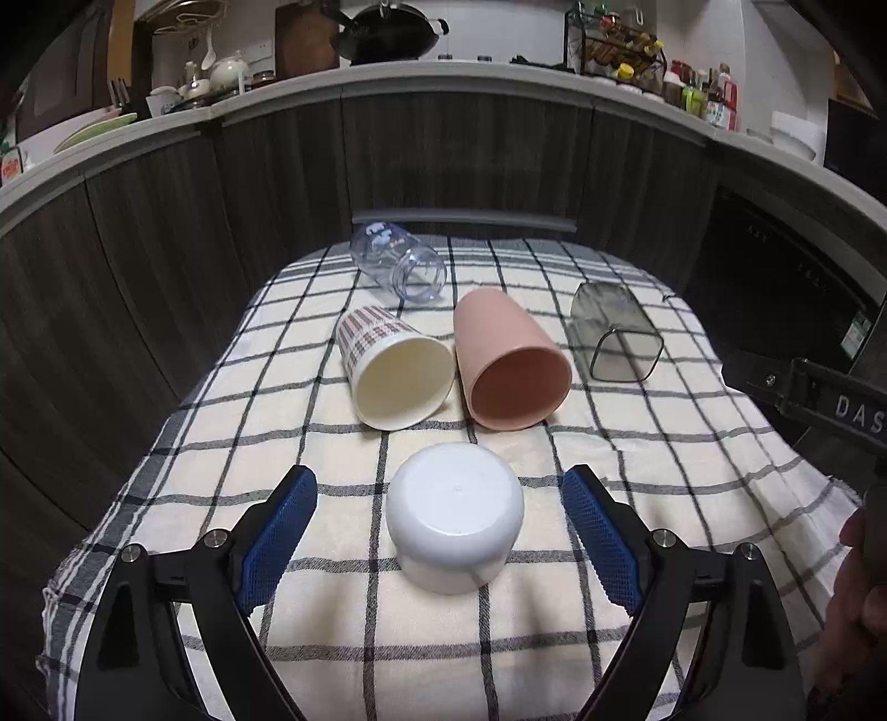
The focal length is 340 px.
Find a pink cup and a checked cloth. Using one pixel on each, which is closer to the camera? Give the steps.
Pink cup: pixel (515, 374), depth ≈ 25.5 cm
Checked cloth: pixel (355, 641), depth ≈ 13.7 cm
Depths: 13.7 < 25.5
Answer: checked cloth
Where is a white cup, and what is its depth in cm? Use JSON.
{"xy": [402, 371], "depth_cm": 22.4}
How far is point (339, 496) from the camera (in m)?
0.204
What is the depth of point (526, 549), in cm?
17.9
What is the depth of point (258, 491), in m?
0.201
